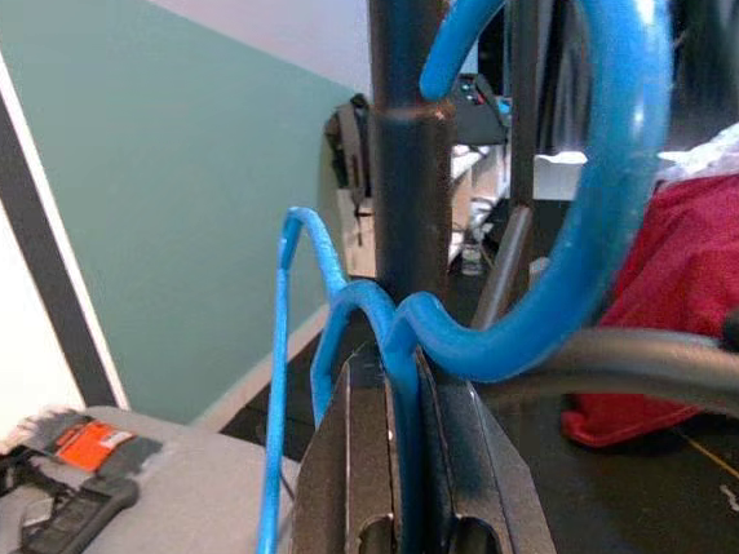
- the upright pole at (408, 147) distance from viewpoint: 102 mm
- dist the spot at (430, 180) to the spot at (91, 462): 1020 mm
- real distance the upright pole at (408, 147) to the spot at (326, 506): 66 mm
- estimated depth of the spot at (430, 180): 103 mm
